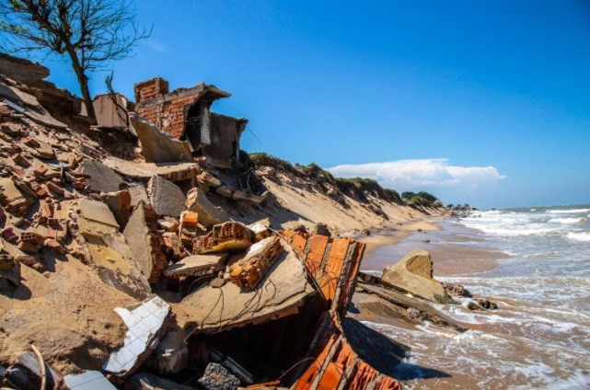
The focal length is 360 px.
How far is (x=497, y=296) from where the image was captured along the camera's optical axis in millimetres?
9516

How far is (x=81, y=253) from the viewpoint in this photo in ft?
14.3

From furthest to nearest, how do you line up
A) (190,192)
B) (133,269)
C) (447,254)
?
(447,254)
(190,192)
(133,269)

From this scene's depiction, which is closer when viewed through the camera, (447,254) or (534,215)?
(447,254)

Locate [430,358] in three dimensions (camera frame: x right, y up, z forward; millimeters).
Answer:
(2104, -2540, 5664)

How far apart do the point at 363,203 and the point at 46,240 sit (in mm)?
34017

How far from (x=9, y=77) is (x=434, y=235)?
24725 mm

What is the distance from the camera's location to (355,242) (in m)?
5.13

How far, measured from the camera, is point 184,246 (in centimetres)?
562

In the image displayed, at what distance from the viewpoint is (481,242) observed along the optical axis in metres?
22.2

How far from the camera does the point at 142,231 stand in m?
5.09

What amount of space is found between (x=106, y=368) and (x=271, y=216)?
12003 millimetres

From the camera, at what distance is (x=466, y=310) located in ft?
26.7

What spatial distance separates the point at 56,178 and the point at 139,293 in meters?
2.69

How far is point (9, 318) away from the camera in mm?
3129

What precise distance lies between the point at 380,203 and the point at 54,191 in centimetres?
4071

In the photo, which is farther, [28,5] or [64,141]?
[28,5]

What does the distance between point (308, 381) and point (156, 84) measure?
12806 mm

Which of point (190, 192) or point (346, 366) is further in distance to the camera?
point (190, 192)

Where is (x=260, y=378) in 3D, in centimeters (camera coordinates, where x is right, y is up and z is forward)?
(-39, -212, 420)

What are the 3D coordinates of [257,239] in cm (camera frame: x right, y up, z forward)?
(-56, -67, 545)

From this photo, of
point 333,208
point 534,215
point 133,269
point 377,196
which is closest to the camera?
point 133,269

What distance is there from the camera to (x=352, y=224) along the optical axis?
24984 millimetres
